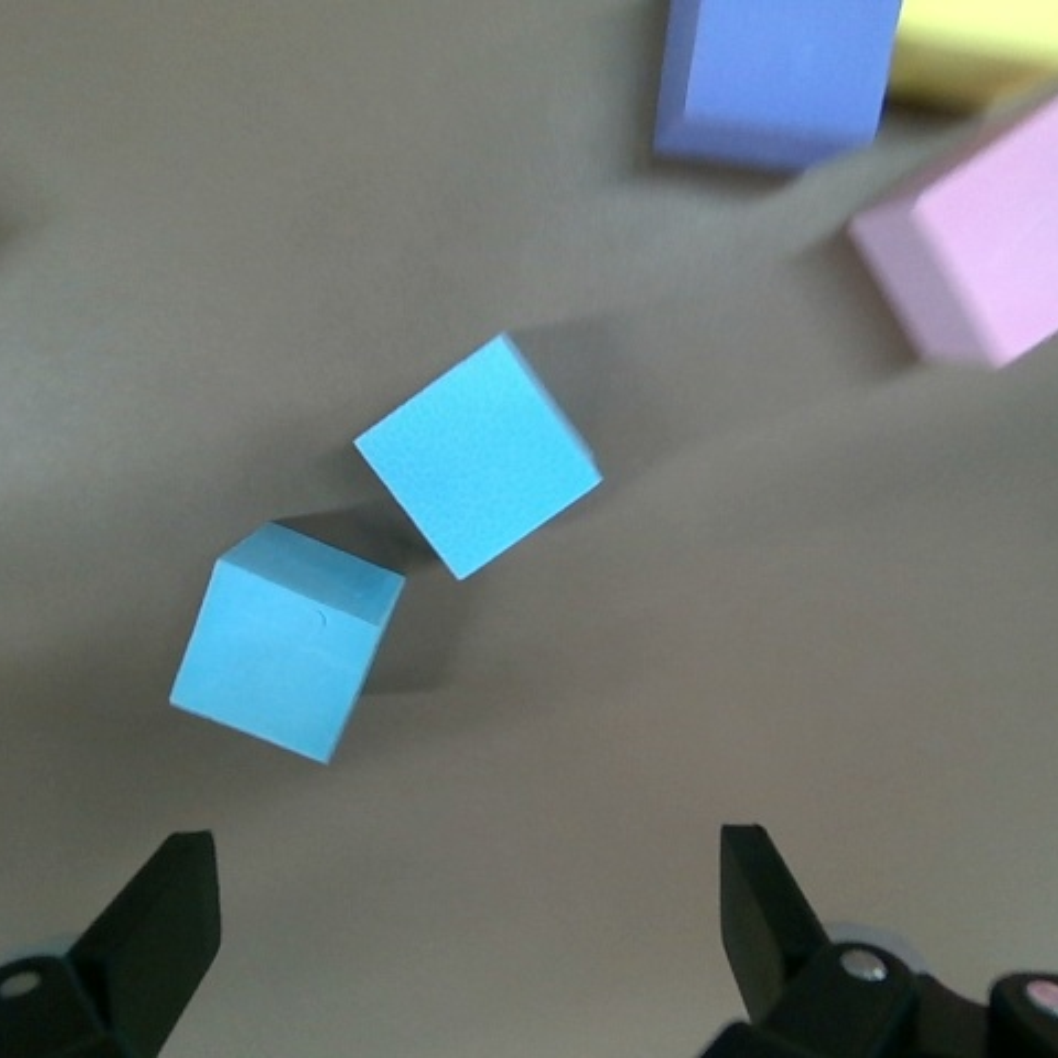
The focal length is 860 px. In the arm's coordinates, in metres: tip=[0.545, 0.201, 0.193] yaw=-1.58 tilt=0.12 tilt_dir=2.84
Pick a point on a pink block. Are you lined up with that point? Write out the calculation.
Pink block: at (1008, 241)
Going straight down, the gripper lands at: (510, 568)
Offset right in the image ≈ 0.163 m
Offset up in the image ≈ 0.122 m
Image right, in the arm's axes = (cos(yaw), sin(yaw)) = (cos(-1.58), sin(-1.58)) = (-0.009, -1.000)
Image up, in the arm's axes = (-sin(yaw), cos(yaw)) = (1.000, -0.009)
Move = offset right × image right + offset up × image up = 0.163 × (-0.009, -1.000) + 0.122 × (1.000, -0.009) = (0.121, -0.164) m
Goal = tip + move = (0.545, 0.201) + (0.121, -0.164) = (0.666, 0.037) m
Distance to move = √(0.121² + (-0.164)²) = 0.204 m
Lined up (within 0.02 m)? 0.204 ≥ 0.02, so no
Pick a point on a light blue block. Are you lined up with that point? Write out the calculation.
Light blue block: at (296, 611)
Going straight down, the gripper lands at: (510, 568)
Offset right in the image ≈ -0.073 m
Offset up in the image ≈ 0.000 m
Image right, in the arm's axes = (cos(yaw), sin(yaw)) = (cos(-1.58), sin(-1.58)) = (-0.009, -1.000)
Image up, in the arm's axes = (-sin(yaw), cos(yaw)) = (1.000, -0.009)
Move = offset right × image right + offset up × image up = -0.073 × (-0.009, -1.000) + 0.000 × (1.000, -0.009) = (0.001, 0.073) m
Goal = tip + move = (0.545, 0.201) + (0.001, 0.073) = (0.546, 0.274) m
Distance to move = √(0.001² + 0.073²) = 0.073 m
Lined up (within 0.02 m)? 0.073 ≥ 0.02, so no
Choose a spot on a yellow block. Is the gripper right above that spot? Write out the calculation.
Yellow block: at (968, 54)
Going straight down, the gripper lands at: (510, 568)
Offset right in the image ≈ 0.146 m
Offset up in the image ≈ 0.177 m
Image right, in the arm's axes = (cos(yaw), sin(yaw)) = (cos(-1.58), sin(-1.58)) = (-0.009, -1.000)
Image up, in the arm's axes = (-sin(yaw), cos(yaw)) = (1.000, -0.009)
Move = offset right × image right + offset up × image up = 0.146 × (-0.009, -1.000) + 0.177 × (1.000, -0.009) = (0.176, -0.148) m
Goal = tip + move = (0.545, 0.201) + (0.176, -0.148) = (0.721, 0.053) m
Distance to move = √(0.176² + (-0.148)²) = 0.230 m
Lined up (within 0.02 m)? 0.230 ≥ 0.02, so no
